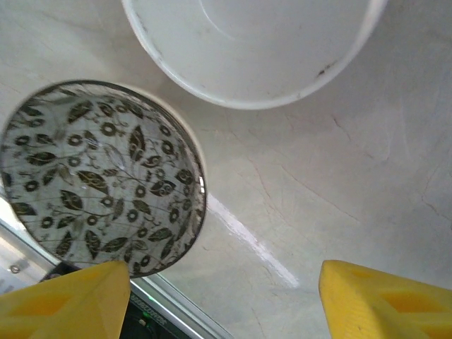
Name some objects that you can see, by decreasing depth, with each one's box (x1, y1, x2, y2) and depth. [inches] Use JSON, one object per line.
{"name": "patterned leaf bowl", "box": [0, 81, 206, 278], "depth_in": 7.6}
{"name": "white bowl", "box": [122, 0, 387, 109], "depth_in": 6.6}

